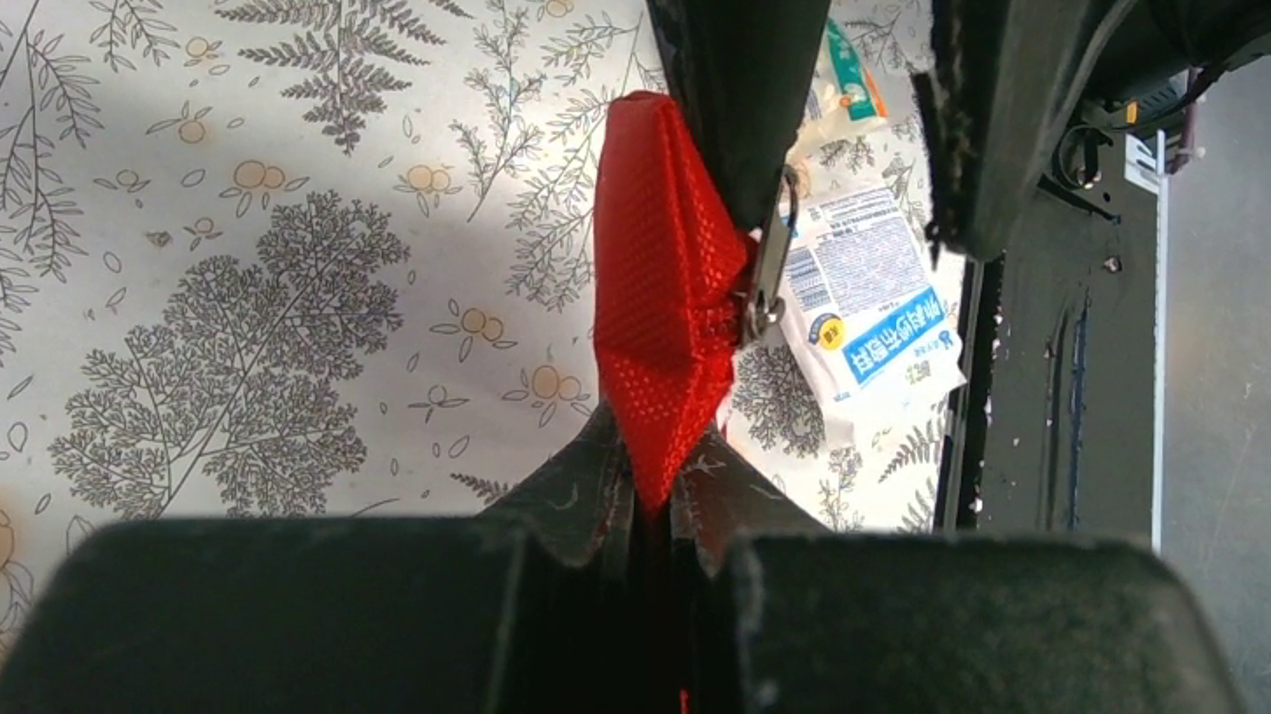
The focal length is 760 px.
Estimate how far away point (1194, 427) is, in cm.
44.1
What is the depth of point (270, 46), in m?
0.286
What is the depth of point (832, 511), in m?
0.335
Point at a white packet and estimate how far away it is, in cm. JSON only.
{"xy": [865, 321], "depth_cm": 33.9}
